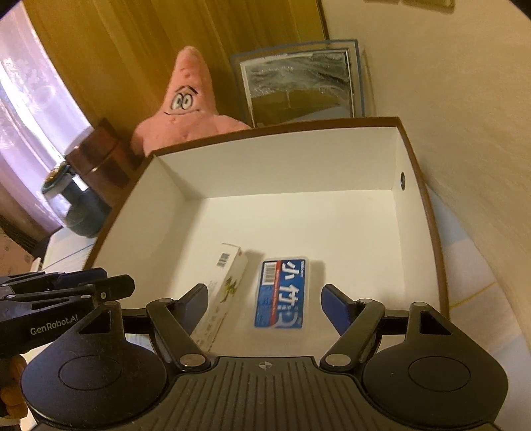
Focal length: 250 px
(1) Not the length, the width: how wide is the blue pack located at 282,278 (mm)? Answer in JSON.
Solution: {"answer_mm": 48}
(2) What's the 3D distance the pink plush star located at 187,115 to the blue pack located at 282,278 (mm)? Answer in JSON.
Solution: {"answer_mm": 282}
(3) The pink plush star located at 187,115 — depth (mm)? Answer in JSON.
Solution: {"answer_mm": 344}
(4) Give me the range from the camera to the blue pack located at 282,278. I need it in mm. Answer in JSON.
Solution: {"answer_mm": 251}
